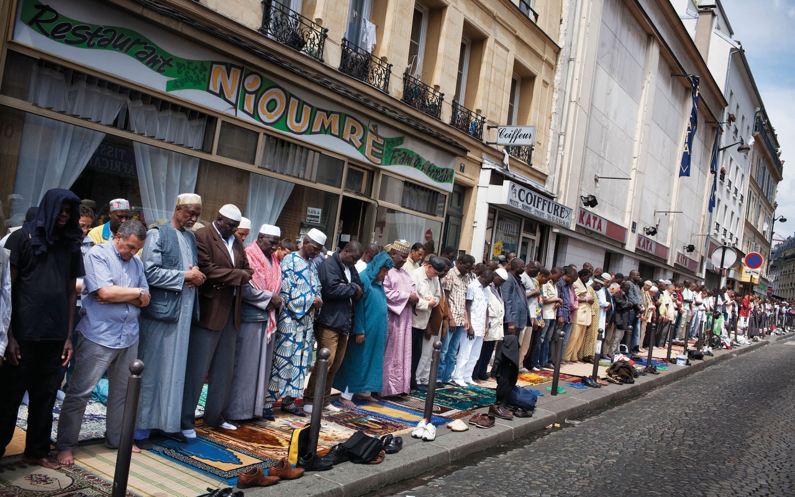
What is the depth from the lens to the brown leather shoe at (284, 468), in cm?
480.9
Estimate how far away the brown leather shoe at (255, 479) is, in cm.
458.6
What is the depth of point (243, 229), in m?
7.348
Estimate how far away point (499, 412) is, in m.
7.961
